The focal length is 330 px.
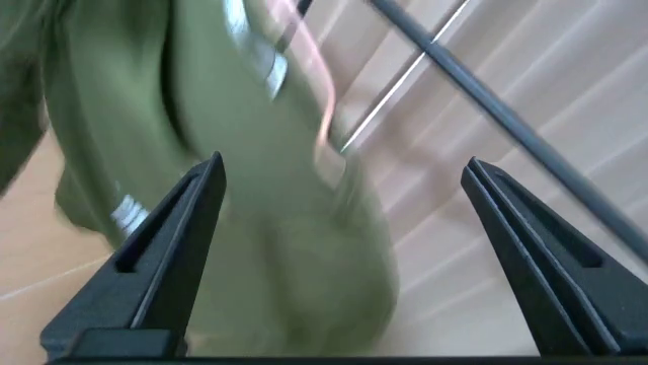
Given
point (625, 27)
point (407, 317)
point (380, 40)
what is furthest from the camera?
point (407, 317)

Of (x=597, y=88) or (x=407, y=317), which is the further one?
(x=407, y=317)

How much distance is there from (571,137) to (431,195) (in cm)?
28.0

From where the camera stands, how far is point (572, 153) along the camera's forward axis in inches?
22.43

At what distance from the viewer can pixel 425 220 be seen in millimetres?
782

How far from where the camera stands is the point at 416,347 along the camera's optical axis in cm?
95.3

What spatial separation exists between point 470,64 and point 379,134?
0.794ft

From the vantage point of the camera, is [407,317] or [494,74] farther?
[407,317]

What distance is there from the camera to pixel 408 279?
0.880 m

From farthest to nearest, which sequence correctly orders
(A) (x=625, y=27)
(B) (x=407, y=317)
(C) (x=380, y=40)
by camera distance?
(B) (x=407, y=317) > (C) (x=380, y=40) > (A) (x=625, y=27)

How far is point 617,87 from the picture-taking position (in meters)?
0.501

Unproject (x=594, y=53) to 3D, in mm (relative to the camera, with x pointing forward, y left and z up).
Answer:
(503, -416, 200)

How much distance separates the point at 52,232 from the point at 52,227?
0.017m

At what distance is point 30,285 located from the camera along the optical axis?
96.4cm

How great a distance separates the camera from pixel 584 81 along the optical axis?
0.521 meters

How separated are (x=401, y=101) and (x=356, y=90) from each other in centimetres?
10.4

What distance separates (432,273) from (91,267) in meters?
1.034

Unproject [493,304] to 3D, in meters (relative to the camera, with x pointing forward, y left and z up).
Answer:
(0.753, -0.389, -0.276)

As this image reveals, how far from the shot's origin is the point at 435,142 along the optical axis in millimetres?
704

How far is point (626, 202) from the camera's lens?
0.546m

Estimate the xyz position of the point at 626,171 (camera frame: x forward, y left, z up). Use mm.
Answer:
(531, -490, 19)

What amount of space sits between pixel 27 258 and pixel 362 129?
3.526ft

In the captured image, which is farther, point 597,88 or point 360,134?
point 360,134
